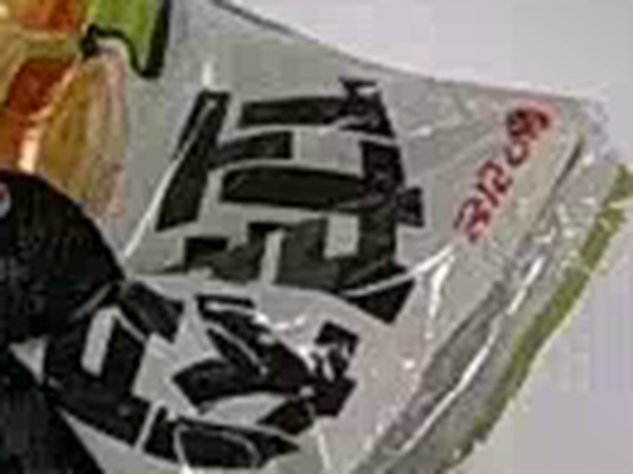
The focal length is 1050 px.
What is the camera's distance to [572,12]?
1.357ft

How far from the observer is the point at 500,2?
0.389 metres

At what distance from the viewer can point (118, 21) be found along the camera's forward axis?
0.291 m

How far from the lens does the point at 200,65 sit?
0.299 meters

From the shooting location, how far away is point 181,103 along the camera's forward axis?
0.295m

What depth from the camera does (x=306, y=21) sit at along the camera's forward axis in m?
0.338

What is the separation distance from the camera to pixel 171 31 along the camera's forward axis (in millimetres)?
299

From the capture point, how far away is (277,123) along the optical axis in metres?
0.294
